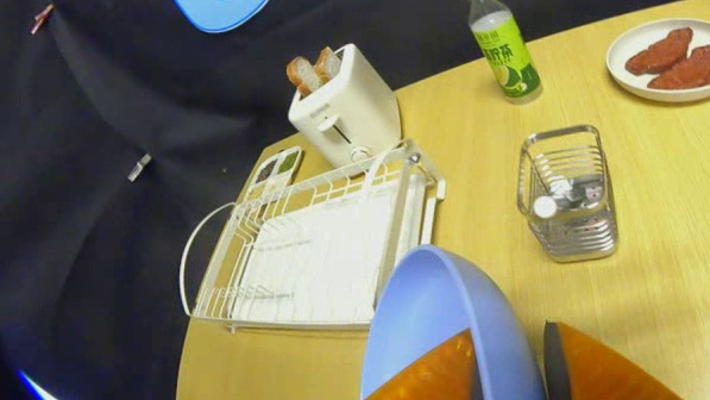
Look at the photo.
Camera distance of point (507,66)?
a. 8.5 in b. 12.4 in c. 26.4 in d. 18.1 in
d. 18.1 in
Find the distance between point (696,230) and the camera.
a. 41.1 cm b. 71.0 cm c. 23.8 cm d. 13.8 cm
c. 23.8 cm
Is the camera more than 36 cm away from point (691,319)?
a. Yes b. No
b. No
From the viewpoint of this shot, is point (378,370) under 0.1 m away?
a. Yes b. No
b. No
